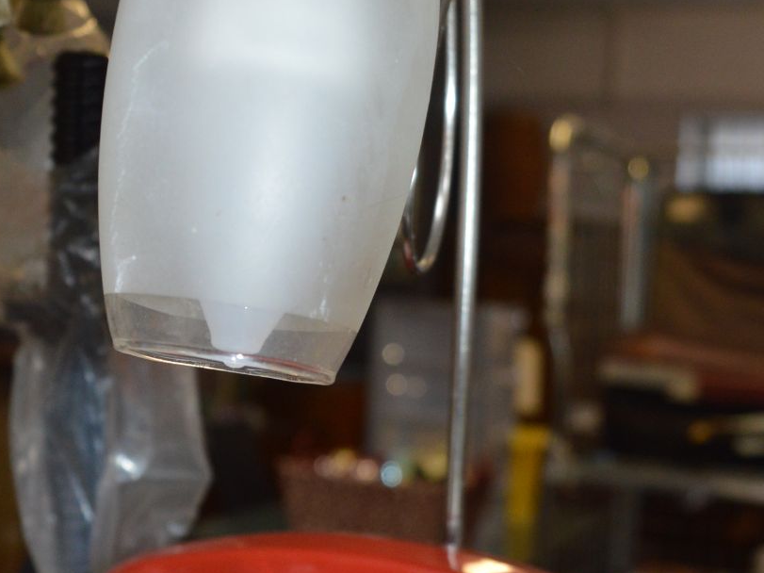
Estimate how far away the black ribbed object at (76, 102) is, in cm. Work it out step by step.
Endpoints: (78, 51), (75, 163)
Physical size ≈ 6.8 cm
Apparent size = sqrt((78 - 75)^2 + (163 - 51)^2) = 112 px
Focal length ≈ 1460 px
Distance = focal length * physical size / apparent size = 1460 * 6.8 / 112 = 88.6 cm
